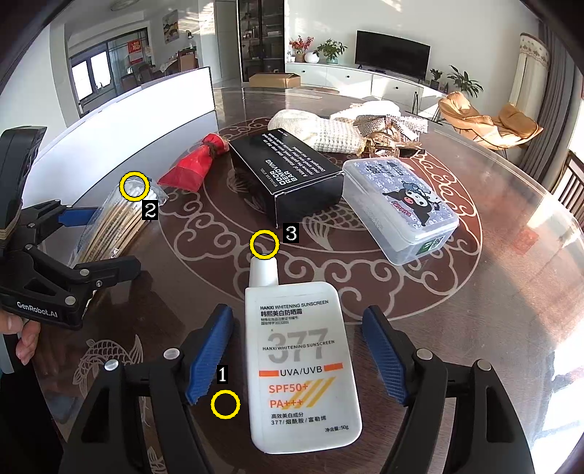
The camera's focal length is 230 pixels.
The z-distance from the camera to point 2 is 17 centimetres.
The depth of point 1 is 10 centimetres.
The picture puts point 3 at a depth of 17 centimetres.
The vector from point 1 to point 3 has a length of 11 centimetres.
